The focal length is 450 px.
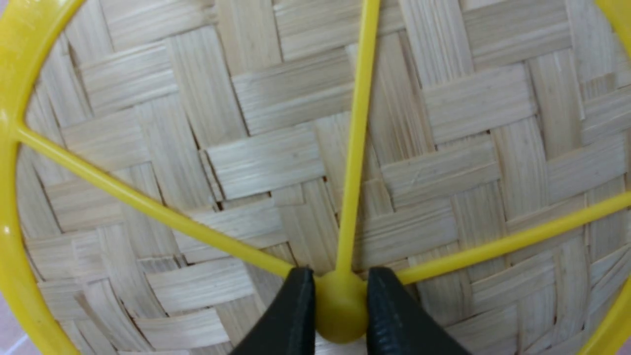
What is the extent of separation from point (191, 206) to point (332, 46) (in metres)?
0.06

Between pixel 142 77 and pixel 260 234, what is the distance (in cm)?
5.0

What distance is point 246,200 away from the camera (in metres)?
0.12

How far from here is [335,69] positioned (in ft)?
0.37

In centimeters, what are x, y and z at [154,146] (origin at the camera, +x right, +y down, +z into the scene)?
(-4.4, -1.0, 11.6)

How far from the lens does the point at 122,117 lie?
0.381 ft

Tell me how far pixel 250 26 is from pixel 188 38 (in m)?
0.02

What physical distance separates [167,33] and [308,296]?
73mm

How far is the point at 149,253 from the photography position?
0.12m

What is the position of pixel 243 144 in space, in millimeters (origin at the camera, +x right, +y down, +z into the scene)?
(-21, -11, 116)

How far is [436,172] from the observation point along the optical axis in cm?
12.1

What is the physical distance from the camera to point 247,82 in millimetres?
113

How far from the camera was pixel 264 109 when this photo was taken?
0.11 metres

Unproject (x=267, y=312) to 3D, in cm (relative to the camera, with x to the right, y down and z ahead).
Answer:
(-1.2, 2.6, 9.2)

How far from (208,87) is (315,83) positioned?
0.03 meters

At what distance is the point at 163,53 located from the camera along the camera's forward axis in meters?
0.11

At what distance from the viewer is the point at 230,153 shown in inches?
4.56
